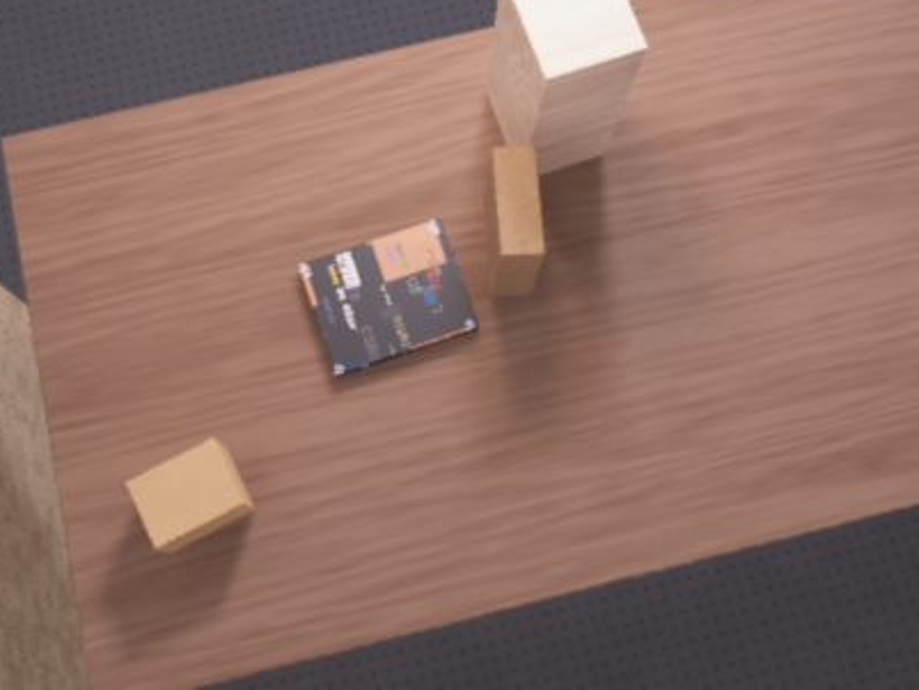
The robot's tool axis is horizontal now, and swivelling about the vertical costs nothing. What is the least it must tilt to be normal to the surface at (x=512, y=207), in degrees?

90

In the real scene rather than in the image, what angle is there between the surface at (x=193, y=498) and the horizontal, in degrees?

0

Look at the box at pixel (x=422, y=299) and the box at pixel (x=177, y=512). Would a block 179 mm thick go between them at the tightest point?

No

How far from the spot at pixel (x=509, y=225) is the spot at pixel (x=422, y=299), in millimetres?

151

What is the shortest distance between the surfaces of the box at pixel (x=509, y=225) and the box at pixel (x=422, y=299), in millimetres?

23

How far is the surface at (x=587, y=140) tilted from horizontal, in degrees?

90

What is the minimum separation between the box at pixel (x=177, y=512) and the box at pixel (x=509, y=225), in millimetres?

296

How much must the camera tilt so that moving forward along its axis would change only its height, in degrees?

12

